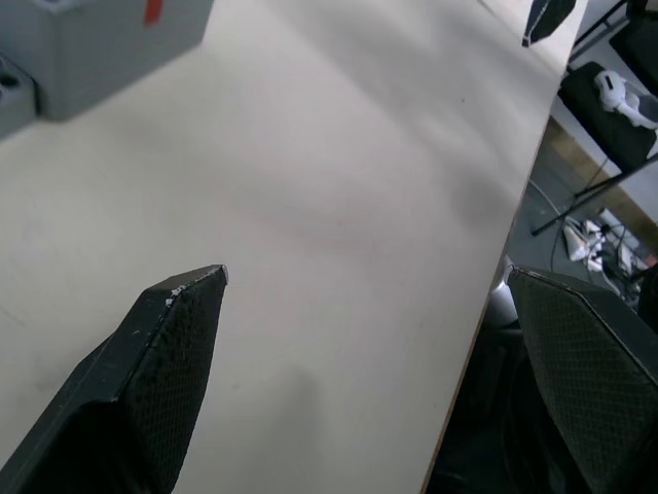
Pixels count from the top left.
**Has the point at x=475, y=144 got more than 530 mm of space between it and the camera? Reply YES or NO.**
NO

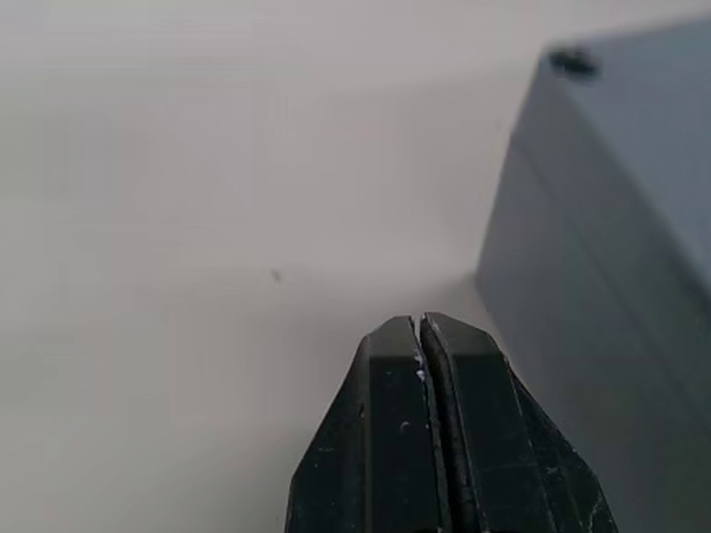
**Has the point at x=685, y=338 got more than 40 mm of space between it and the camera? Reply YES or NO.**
YES

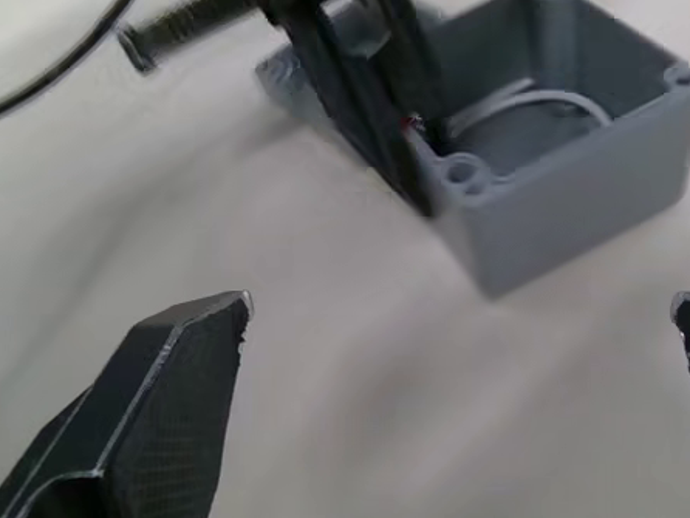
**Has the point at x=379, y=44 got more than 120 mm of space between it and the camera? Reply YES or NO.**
YES

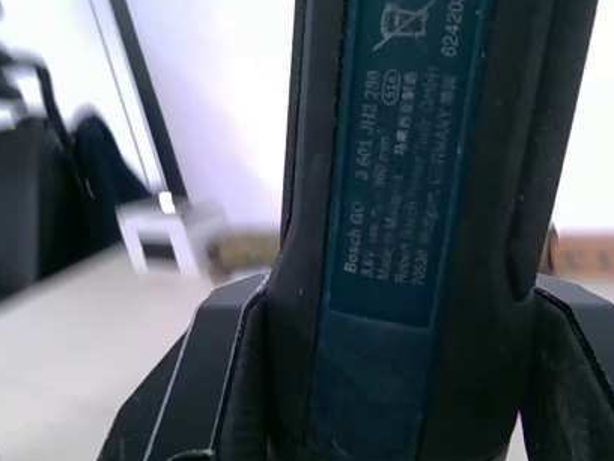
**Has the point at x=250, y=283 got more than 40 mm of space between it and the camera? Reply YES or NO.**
YES

